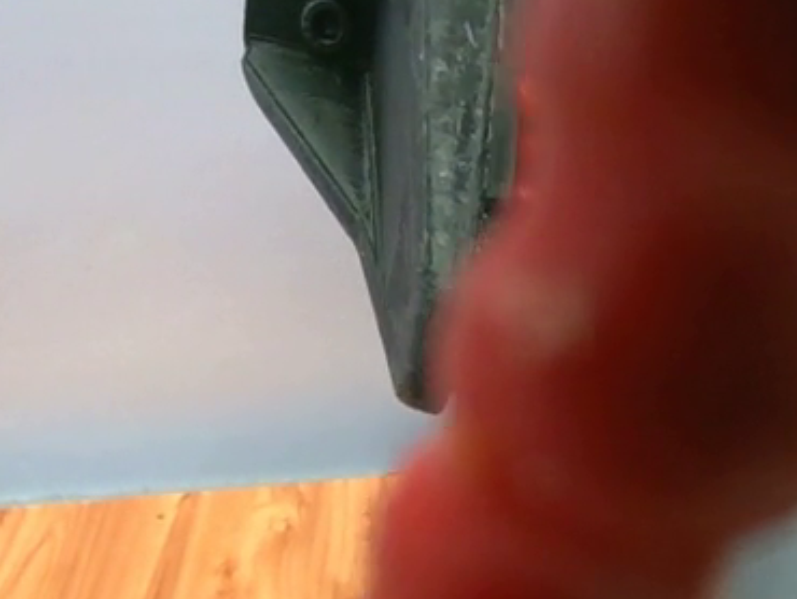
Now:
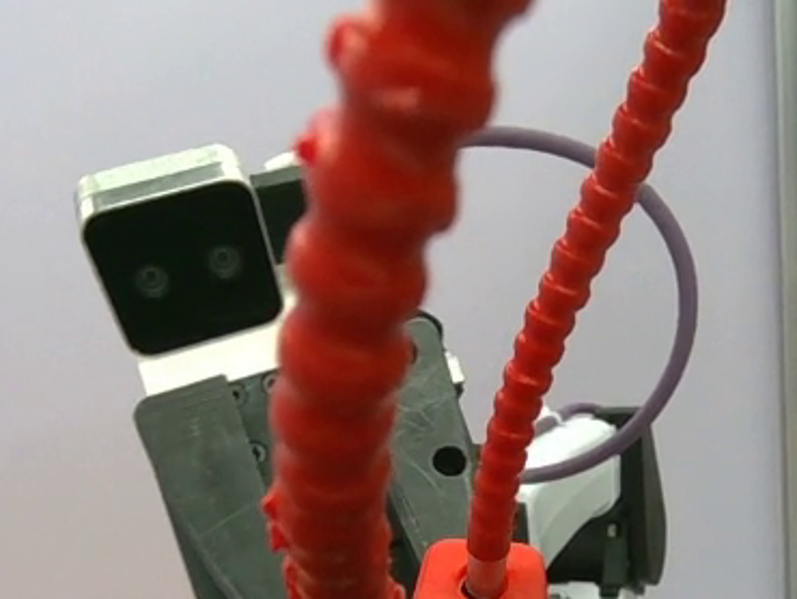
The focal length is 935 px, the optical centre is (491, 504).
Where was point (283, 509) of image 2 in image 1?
moved
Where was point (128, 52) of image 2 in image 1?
out of view
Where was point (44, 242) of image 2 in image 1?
out of view
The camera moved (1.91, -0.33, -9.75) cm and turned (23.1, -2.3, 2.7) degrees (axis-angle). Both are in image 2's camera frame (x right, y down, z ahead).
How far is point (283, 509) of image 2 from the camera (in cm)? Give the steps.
Same point in image 1: it moved, so can't triangulate
Depth ≈ 6.1 cm
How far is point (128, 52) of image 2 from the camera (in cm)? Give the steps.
Same point in image 1: out of view, so can't triangulate
Depth ≈ 69.4 cm
